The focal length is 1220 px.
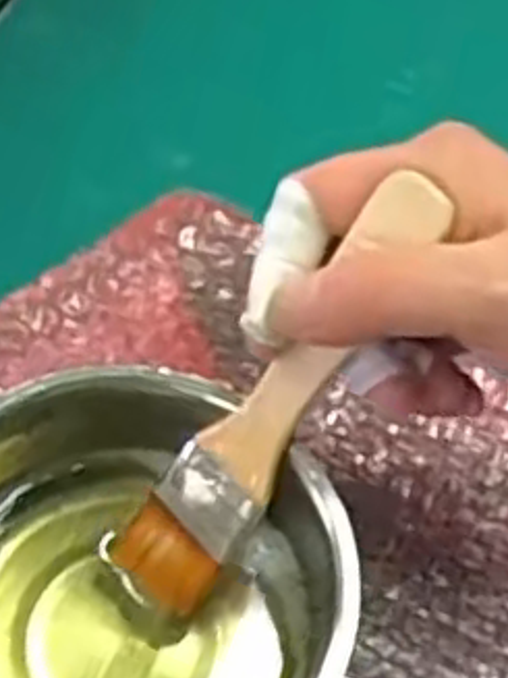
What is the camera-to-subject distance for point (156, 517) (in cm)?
35.0

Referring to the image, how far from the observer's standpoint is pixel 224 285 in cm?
41.0

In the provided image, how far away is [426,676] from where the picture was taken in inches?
14.67

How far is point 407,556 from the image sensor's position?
0.391m

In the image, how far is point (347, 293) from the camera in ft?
0.979

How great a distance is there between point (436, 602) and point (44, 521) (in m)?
0.127

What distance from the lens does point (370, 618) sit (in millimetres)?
380

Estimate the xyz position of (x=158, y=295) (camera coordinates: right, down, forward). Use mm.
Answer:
(-32, -14, 407)

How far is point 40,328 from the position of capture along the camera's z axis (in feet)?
1.312

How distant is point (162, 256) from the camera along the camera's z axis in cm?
40.8

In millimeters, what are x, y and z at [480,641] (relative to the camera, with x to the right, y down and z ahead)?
(72, 96, 380)

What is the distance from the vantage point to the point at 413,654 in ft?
1.235

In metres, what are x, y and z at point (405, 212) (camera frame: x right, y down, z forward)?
(0.038, -0.031, 0.306)

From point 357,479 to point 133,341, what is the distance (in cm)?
8.7
